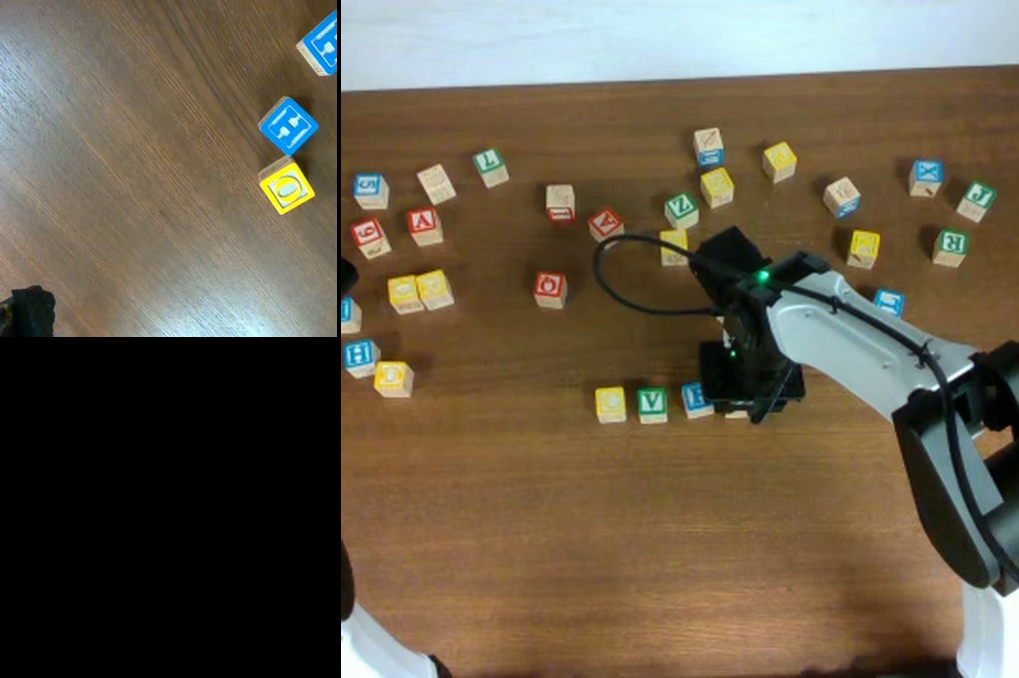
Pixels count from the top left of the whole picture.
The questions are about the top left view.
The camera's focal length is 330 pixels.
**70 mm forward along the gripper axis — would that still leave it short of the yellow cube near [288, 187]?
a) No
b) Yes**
b)

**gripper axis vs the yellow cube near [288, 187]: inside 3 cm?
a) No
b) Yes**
a)

